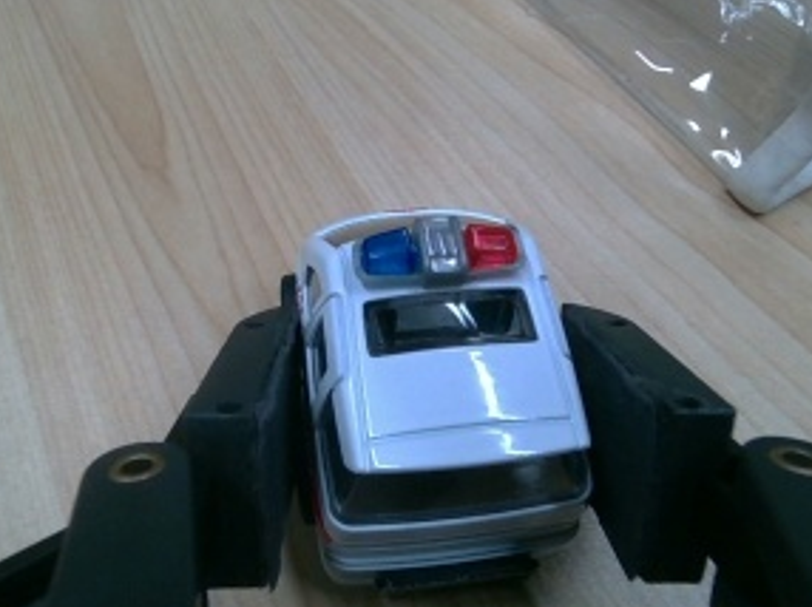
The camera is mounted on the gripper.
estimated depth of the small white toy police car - 6.9 centimetres
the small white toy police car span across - 3.2 centimetres
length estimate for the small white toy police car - 4.9 centimetres
